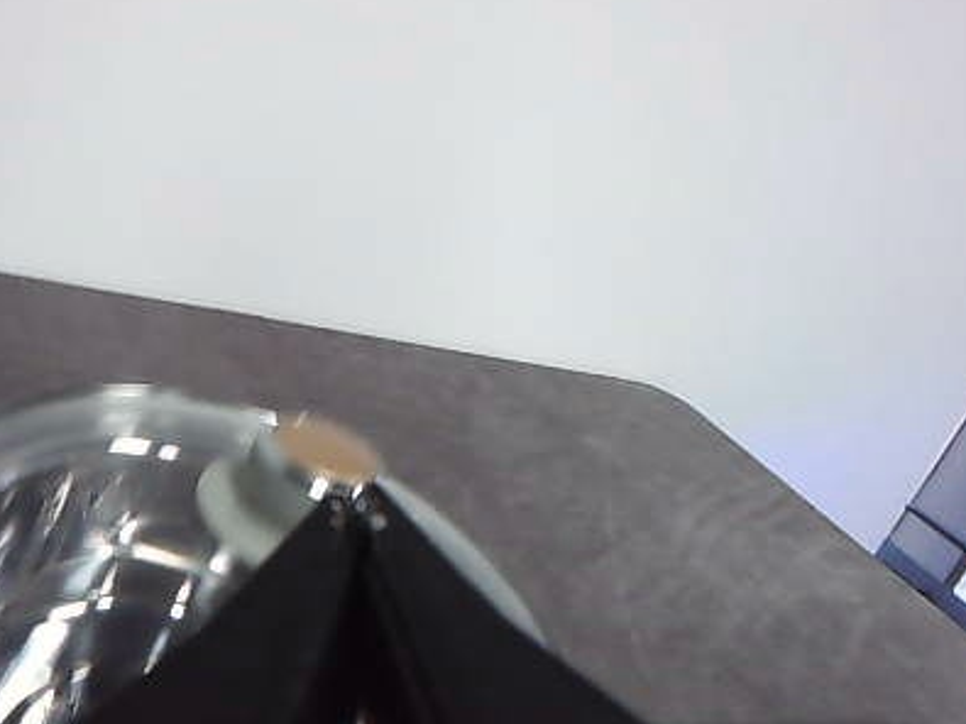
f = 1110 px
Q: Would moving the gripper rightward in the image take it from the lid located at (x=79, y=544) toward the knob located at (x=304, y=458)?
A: Yes
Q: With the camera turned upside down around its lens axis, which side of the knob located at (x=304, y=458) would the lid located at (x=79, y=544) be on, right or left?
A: Right
